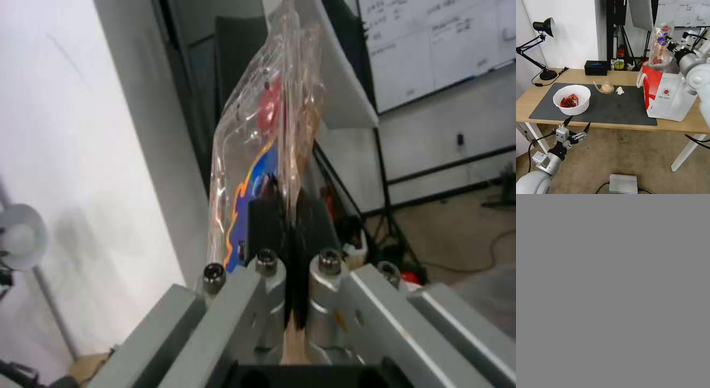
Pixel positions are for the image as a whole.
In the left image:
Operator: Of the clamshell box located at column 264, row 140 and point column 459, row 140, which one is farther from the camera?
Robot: Point column 459, row 140
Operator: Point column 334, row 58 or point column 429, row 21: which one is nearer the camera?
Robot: Point column 334, row 58
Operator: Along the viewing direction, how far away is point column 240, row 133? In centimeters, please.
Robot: Approximately 15.7 cm
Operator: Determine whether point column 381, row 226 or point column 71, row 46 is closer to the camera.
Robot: Point column 71, row 46
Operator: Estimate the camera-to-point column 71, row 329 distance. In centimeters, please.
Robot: Approximately 90.5 cm
